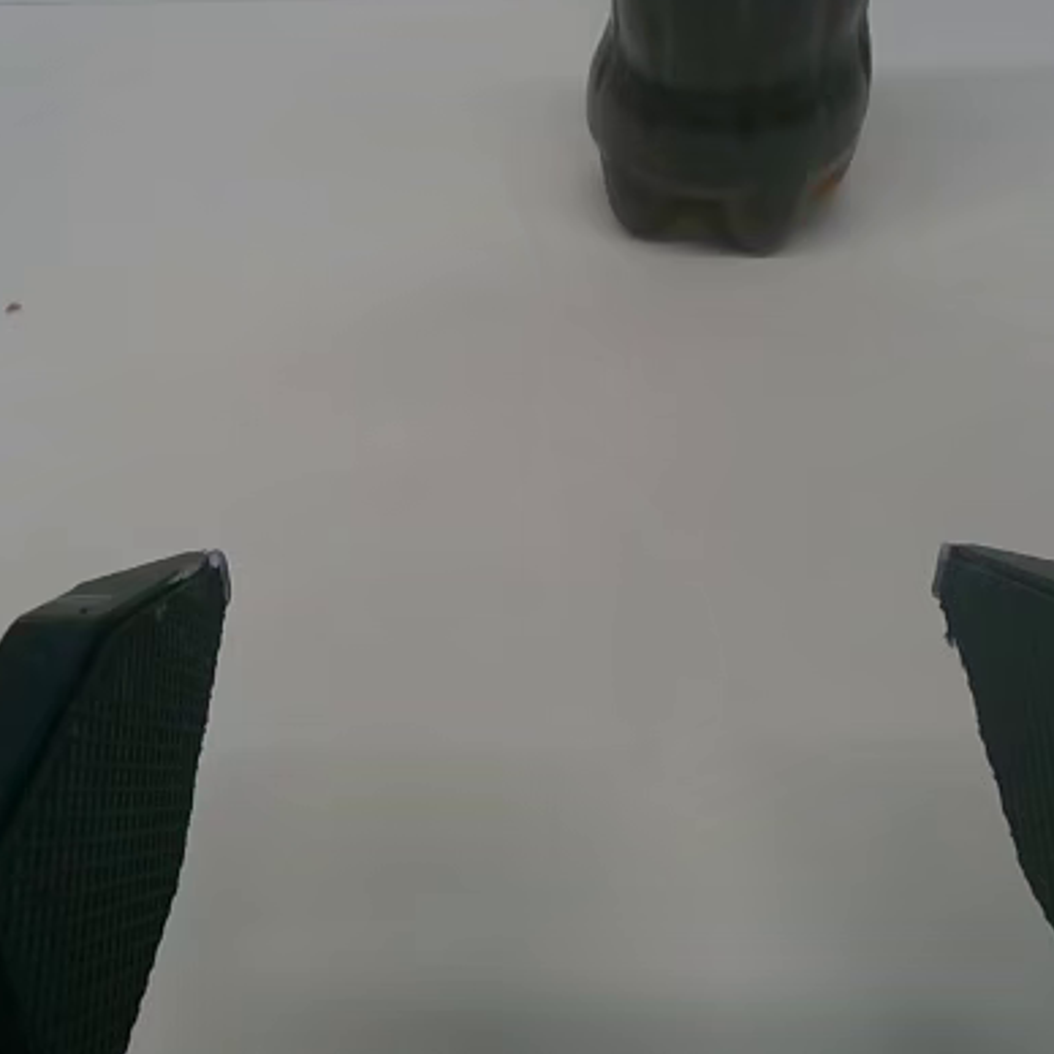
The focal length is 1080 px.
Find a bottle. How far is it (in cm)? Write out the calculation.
Position in the image: (729, 88)
Opposite edges: (612, 12), (870, 47)
Span in pixels = √((870 − 612)² + (47 − 12)²) = 260 px
Physical span ≈ 5.3 cm
Depth = focal length × physical span ÷ span in pixels = 1080 × 5.3 ÷ 260 = 22.0 cm
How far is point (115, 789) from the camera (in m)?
0.075
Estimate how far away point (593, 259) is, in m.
0.223
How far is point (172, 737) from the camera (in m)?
0.088
